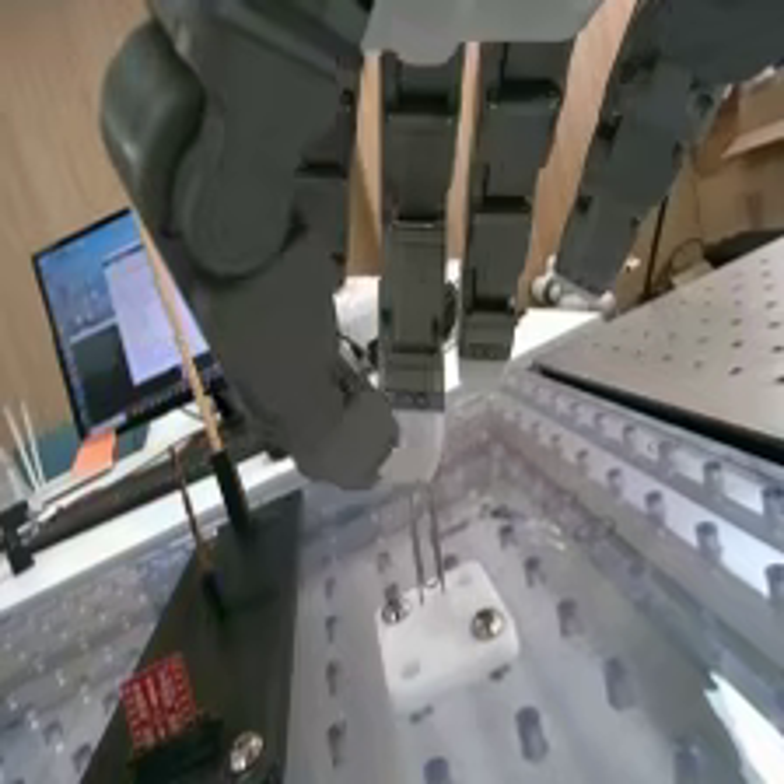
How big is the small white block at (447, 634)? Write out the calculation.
True size ≈ 3.9 cm
Edges: (384, 666), (503, 606)
Size in the image = √((503 − 384)² + (666 − 606)²) = 133 px
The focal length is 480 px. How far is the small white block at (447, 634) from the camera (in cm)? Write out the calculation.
Depth = focal length × true size ÷ size in the image = 480 × 3.9 ÷ 133 = 14.1 cm
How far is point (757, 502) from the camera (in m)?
0.154
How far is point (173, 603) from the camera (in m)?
0.240
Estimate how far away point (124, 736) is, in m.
0.164
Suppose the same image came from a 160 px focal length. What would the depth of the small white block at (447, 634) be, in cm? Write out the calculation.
Depth = focal length × true size ÷ size in the image = 160 × 3.9 ÷ 133 = 4.7 cm
